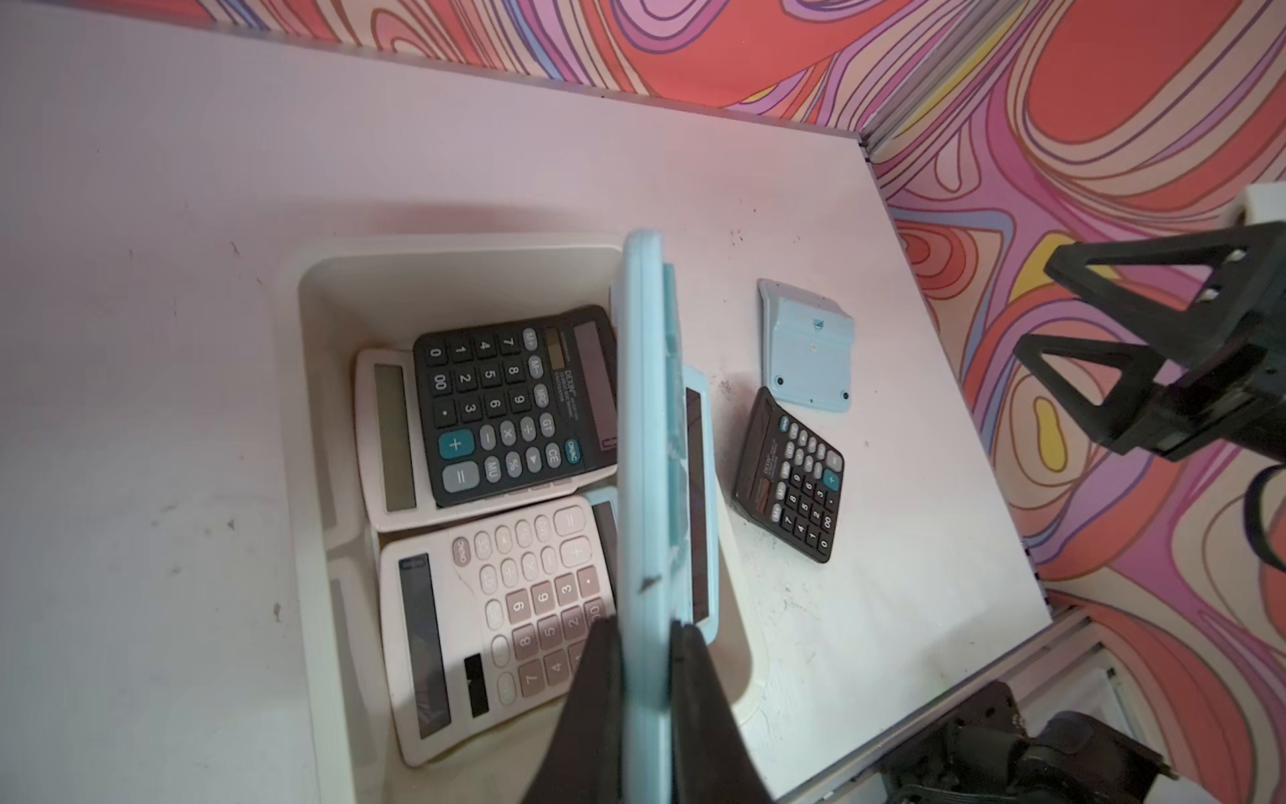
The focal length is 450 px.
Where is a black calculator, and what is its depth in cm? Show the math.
Position in the image: (516, 386)
Edge pixels: (508, 322), (535, 484)
Size in the image = sqrt((535 - 508)**2 + (484 - 322)**2) = 164 px
Actual size ~ 11.6 cm
Distance from the camera = focal length * actual size / size in the image = 450 * 11.6 / 164 = 31.8 cm
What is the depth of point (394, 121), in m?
0.435
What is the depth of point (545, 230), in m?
0.461
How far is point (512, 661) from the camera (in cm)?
29.6
